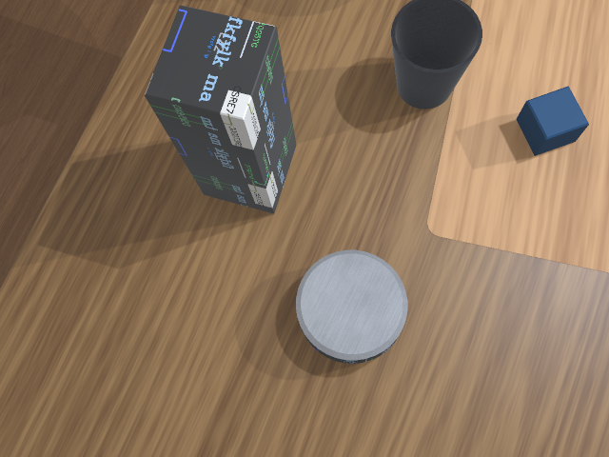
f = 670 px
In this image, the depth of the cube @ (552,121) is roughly 21.3 inches.
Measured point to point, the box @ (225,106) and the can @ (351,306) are 7.5 inches apart.
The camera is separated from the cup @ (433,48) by 23.0 inches.
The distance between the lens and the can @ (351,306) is 20.1 inches.
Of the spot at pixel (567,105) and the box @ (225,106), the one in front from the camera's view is the box @ (225,106).
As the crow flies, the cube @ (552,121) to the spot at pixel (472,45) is 3.5 inches.
